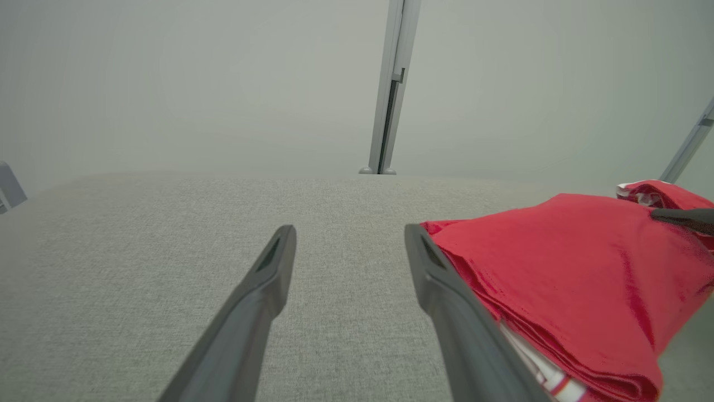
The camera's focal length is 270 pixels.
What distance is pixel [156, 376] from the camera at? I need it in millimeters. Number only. 157
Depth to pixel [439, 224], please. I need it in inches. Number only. 11.0
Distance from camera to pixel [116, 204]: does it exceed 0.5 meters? No.
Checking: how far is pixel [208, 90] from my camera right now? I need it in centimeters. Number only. 63.2
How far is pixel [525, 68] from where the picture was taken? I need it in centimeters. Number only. 68.9
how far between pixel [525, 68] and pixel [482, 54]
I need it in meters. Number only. 0.127
